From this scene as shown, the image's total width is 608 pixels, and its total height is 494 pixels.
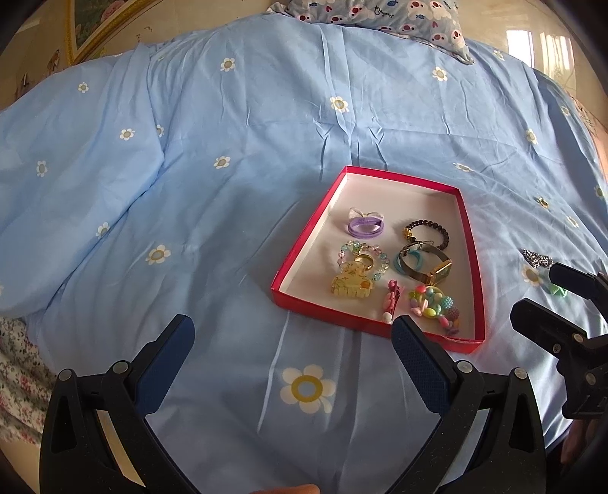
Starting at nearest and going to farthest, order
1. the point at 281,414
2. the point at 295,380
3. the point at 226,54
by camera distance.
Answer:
the point at 281,414, the point at 295,380, the point at 226,54

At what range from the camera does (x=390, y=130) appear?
48.0cm

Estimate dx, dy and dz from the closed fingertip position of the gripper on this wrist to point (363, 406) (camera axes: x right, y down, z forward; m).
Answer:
(0.056, 0.091, 0.021)

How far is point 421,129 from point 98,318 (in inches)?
30.57

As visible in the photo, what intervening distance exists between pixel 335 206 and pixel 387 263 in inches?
5.27

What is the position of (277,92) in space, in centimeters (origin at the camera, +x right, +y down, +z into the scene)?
(-3.8, -39.4, 49.0)

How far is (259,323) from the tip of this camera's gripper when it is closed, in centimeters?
10.7

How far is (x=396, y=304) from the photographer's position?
21.5 centimetres

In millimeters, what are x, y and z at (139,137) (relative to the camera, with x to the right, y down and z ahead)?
(-472, -346, 546)

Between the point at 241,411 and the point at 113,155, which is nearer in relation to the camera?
the point at 241,411

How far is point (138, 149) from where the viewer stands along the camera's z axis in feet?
1.775

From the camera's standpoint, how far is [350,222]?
0.302m

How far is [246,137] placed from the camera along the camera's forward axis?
548 mm

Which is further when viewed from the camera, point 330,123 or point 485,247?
point 330,123

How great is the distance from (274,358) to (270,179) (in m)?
0.368

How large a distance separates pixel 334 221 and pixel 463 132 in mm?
468

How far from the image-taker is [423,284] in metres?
0.226

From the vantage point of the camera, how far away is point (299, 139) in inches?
20.34

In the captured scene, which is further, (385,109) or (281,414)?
(385,109)

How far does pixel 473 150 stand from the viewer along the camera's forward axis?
411mm

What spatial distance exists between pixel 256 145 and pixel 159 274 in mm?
391

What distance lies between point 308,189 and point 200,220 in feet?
0.673

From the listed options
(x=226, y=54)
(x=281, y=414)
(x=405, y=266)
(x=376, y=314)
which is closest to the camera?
(x=281, y=414)

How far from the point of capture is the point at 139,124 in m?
0.541

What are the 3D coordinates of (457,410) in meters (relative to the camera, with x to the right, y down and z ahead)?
(0.048, 0.047, 0.043)

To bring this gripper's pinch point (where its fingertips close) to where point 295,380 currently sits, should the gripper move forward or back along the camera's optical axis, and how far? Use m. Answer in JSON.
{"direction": "forward", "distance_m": 0.047}

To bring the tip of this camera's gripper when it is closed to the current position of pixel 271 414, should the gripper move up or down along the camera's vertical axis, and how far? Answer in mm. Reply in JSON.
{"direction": "down", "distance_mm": 100}
